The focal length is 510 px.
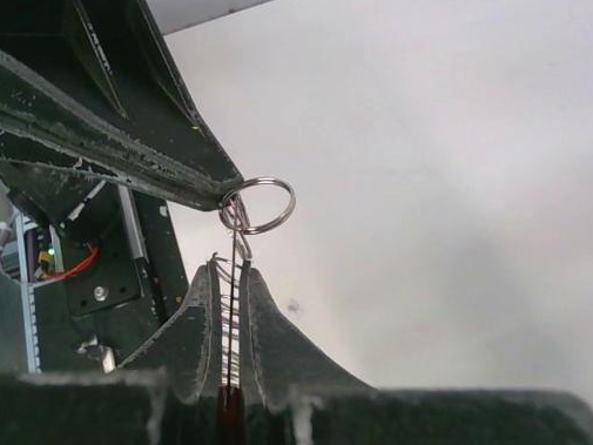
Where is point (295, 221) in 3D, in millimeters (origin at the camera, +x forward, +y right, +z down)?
(513, -3, -1)

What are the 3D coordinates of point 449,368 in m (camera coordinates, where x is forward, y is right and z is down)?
(0.442, 0.126, 0.122)

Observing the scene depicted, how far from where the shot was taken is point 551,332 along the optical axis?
1.489 ft

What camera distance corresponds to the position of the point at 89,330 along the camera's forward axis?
18.00 inches

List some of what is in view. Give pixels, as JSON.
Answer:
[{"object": "small keyring", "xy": [258, 203]}]

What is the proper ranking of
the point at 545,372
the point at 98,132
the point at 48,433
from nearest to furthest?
the point at 48,433, the point at 98,132, the point at 545,372

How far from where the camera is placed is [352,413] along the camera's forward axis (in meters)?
0.033

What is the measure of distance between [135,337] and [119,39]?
35.1cm

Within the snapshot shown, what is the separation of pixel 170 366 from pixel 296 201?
439 mm

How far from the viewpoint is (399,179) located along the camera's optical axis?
53.1 centimetres

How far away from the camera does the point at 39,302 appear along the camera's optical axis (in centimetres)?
47.2

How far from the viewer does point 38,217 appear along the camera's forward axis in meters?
0.403

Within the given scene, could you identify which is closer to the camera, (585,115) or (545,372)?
(545,372)

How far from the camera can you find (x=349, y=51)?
0.618 metres

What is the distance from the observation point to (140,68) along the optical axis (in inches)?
6.26

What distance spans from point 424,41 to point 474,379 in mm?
389

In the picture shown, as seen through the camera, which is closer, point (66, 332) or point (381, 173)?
point (66, 332)

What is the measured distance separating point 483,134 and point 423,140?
0.200 feet
